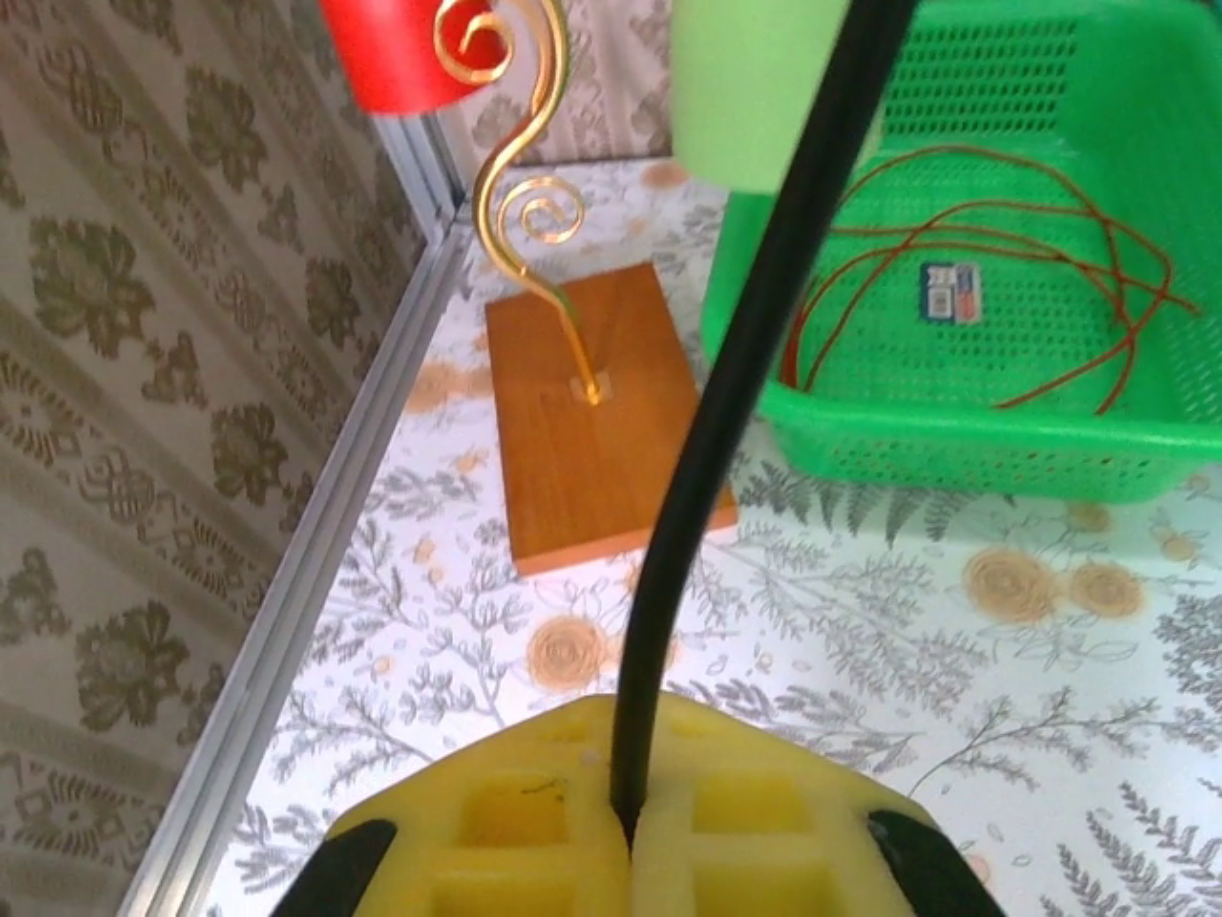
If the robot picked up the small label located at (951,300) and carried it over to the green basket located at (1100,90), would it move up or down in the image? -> up
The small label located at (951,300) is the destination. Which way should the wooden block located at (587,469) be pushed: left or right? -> right
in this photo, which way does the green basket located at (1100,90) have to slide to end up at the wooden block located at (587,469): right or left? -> left
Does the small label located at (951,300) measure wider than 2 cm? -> yes
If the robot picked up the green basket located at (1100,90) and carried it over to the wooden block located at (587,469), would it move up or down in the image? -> down
